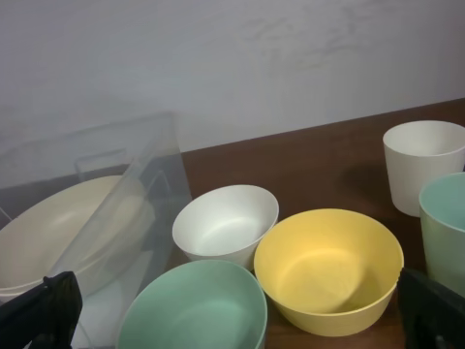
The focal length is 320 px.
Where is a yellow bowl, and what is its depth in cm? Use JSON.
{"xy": [328, 256], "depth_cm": 31.6}
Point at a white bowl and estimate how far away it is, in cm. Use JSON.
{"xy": [221, 226], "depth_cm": 40.0}
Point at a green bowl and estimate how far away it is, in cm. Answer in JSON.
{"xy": [198, 310], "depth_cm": 29.6}
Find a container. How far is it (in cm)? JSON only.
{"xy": [129, 149], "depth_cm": 44.1}
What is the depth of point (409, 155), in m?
0.302
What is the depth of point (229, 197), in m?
0.394
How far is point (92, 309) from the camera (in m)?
0.248
